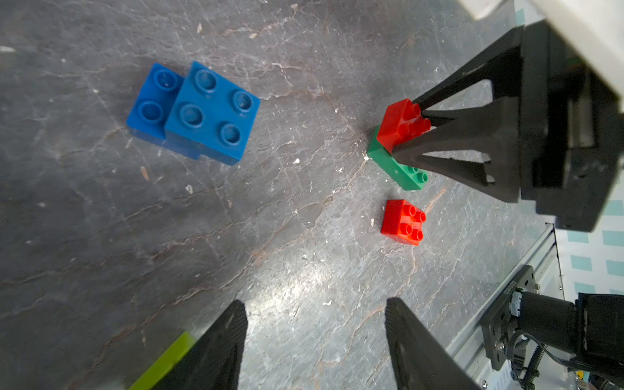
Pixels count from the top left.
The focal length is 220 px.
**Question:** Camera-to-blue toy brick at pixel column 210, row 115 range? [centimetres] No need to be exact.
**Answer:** About 10 centimetres

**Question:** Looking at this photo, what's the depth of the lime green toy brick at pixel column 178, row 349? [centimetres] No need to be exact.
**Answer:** About 11 centimetres

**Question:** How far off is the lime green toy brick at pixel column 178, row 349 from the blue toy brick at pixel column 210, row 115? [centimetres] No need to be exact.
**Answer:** About 11 centimetres

